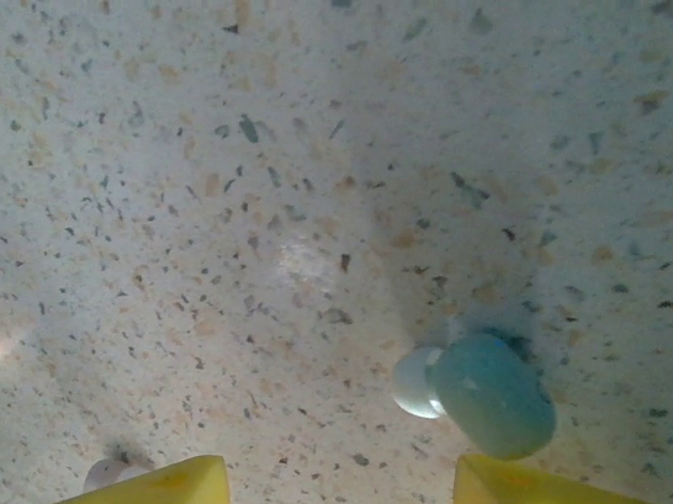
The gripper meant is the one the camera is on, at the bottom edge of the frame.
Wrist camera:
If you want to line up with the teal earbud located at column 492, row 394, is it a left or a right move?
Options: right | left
right
